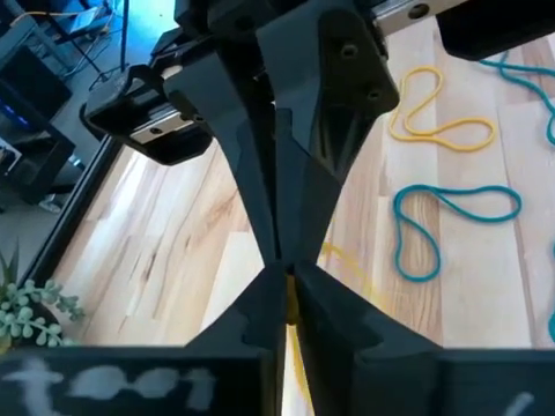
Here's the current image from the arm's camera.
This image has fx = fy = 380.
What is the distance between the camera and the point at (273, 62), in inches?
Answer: 4.6 in
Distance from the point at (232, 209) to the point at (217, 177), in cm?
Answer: 5.4 cm
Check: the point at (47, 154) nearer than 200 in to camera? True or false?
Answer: true
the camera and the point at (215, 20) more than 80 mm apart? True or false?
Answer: true
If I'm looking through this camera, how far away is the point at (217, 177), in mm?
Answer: 395 mm
